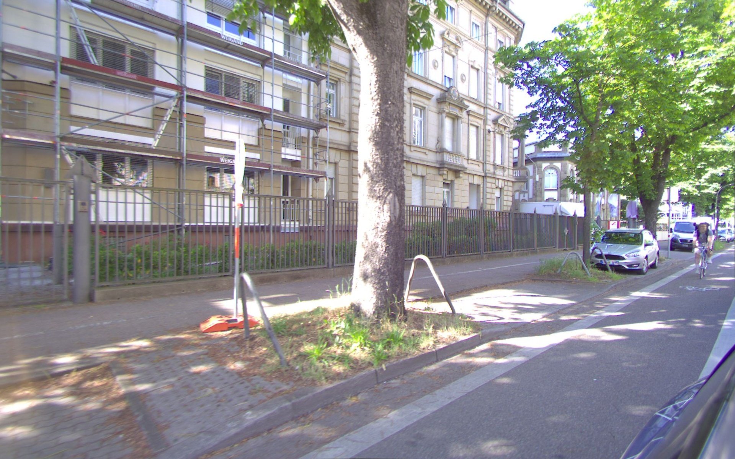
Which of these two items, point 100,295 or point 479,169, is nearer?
point 100,295

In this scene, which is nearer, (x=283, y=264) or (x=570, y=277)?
(x=283, y=264)

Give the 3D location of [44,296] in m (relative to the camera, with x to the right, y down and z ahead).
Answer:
(-5.53, 1.19, 6.60)

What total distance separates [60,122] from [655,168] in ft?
73.8

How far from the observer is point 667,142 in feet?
57.4

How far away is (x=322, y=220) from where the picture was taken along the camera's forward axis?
974cm

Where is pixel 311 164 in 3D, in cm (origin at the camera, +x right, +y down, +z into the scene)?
(-225, -256, 1659)

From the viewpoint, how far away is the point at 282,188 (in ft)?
54.0

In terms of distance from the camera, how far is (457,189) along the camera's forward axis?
79.3ft

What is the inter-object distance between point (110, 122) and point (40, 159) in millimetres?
2055

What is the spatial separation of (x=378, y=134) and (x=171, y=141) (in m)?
10.4

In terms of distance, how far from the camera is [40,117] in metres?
10.4

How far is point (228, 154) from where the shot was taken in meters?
14.1

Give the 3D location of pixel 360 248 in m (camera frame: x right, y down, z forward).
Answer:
(-0.04, 0.31, 5.14)

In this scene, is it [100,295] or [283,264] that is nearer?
[100,295]

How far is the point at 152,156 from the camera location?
11855 mm

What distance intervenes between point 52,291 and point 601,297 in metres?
11.2

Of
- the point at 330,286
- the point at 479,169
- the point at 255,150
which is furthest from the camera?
the point at 479,169

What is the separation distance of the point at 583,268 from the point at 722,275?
195 inches

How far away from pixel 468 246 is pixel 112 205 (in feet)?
43.9

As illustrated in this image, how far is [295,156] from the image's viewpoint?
16.0 m

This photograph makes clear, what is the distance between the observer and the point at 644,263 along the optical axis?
12604mm

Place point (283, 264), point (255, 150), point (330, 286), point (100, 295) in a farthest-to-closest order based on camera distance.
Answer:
point (255, 150) > point (283, 264) > point (330, 286) > point (100, 295)
